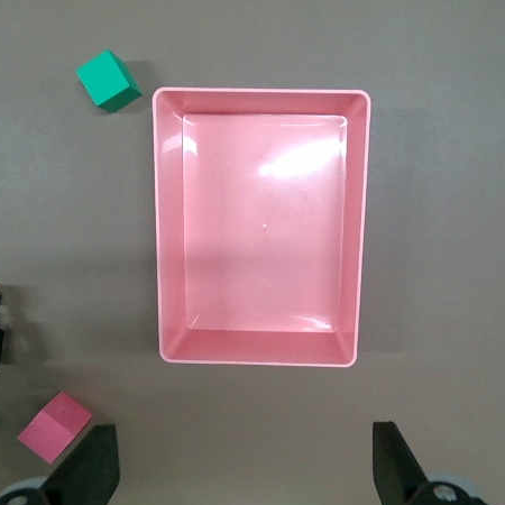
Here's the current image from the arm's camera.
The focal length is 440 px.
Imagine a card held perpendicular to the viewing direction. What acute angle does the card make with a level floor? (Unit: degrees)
9

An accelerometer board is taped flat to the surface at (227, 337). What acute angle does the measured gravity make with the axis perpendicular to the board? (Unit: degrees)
85

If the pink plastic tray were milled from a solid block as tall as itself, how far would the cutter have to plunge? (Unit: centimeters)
9.2

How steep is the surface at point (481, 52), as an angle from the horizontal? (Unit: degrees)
0

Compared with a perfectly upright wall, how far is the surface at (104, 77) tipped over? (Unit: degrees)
88

